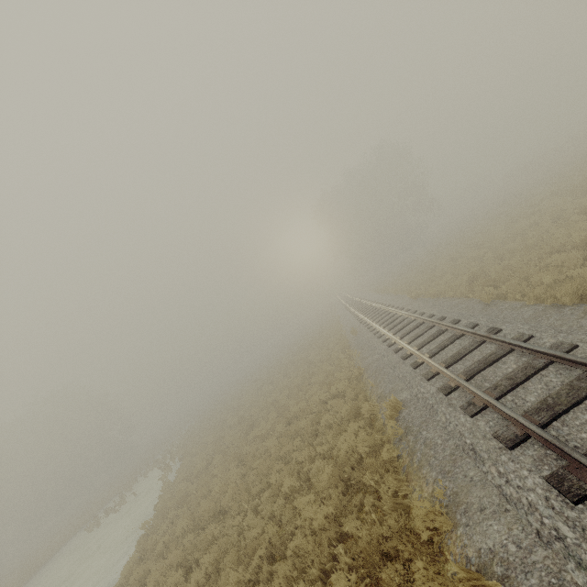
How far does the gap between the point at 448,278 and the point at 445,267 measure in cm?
343

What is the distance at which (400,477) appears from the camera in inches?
252

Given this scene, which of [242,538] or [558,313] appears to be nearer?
[558,313]

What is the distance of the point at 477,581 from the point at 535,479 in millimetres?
1605

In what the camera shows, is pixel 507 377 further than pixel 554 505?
Yes

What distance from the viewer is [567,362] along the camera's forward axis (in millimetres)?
5488

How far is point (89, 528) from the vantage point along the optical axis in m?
24.3

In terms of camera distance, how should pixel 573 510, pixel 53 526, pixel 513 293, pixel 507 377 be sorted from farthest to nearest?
pixel 53 526 > pixel 513 293 > pixel 507 377 > pixel 573 510

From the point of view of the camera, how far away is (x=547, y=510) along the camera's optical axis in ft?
12.2

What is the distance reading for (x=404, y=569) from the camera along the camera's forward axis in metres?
4.66

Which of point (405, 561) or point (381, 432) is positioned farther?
point (381, 432)

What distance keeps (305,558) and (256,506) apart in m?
4.15

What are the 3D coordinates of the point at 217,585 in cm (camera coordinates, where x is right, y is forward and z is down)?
(-184, 712, 709)

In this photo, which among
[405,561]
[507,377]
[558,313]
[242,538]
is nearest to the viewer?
[405,561]
